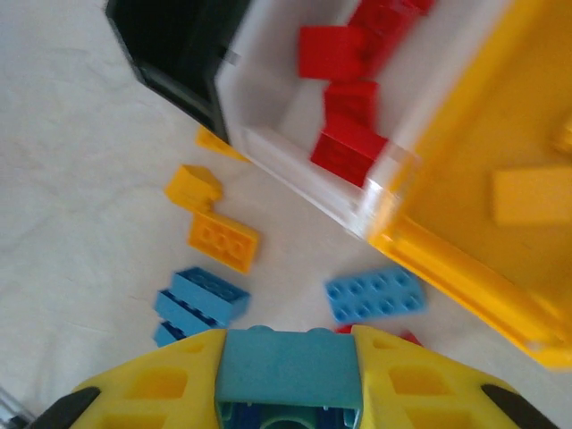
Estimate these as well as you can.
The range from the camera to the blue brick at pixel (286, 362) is 8 centimeters.
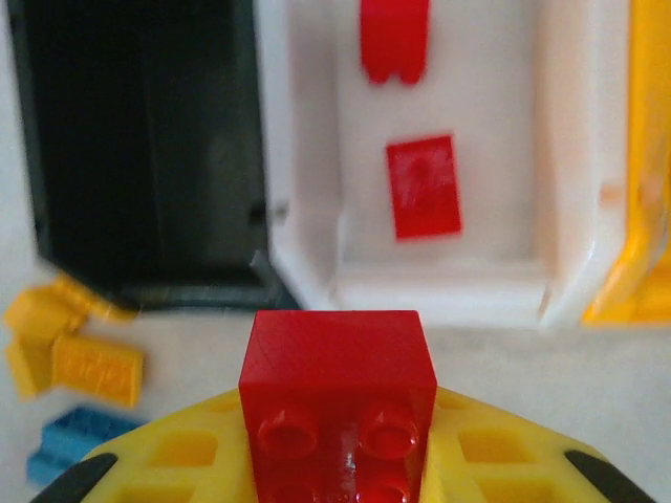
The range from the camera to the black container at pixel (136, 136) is 24 centimeters.
